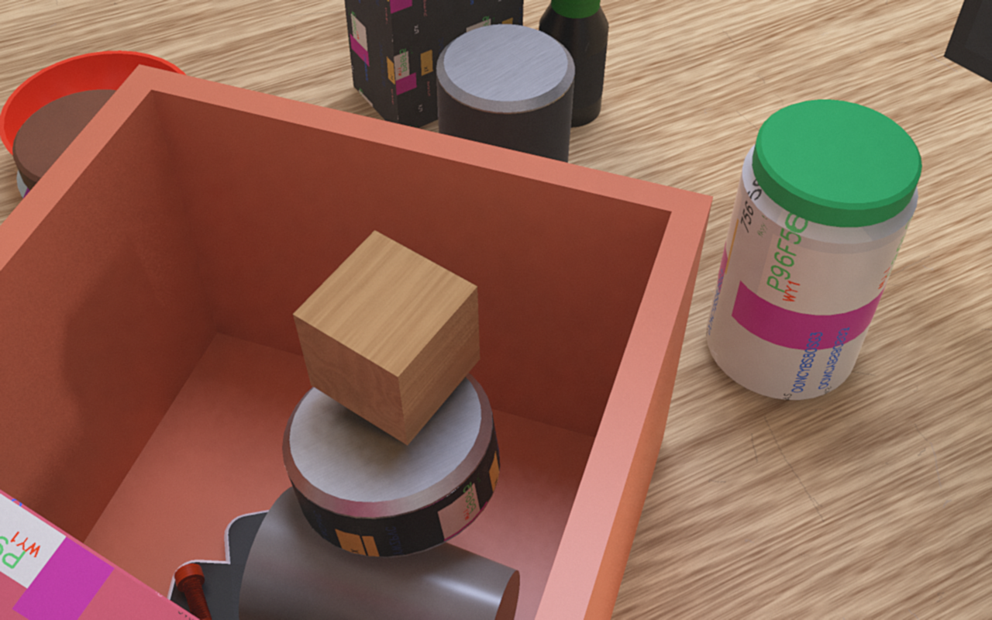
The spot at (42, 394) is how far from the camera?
0.487 m

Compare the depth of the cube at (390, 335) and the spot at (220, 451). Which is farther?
the spot at (220, 451)

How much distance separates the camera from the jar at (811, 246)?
0.522 m

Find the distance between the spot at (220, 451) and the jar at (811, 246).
0.304 m

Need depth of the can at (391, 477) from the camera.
0.443 m

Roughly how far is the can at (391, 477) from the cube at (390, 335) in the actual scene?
0.057 m

